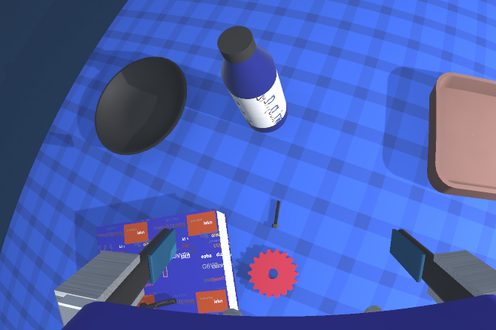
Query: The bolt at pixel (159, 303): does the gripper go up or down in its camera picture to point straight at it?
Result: down
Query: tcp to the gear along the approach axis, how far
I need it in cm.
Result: 16
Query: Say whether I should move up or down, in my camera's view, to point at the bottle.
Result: up
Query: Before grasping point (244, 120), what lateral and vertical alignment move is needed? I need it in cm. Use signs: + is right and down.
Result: (-4, -6)
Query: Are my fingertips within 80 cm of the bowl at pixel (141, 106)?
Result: Yep
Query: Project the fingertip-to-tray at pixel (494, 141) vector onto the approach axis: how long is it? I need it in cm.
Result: 17
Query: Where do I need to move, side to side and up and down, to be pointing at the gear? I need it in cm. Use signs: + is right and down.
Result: (-1, +10)
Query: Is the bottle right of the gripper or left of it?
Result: left
